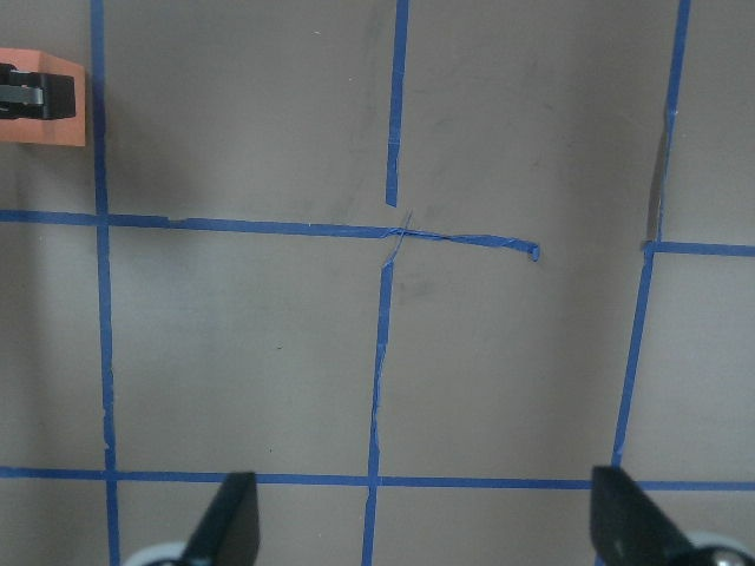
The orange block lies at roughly 41.9 cm from the camera.
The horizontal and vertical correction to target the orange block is 25.3 cm to the left and 14.9 cm up.
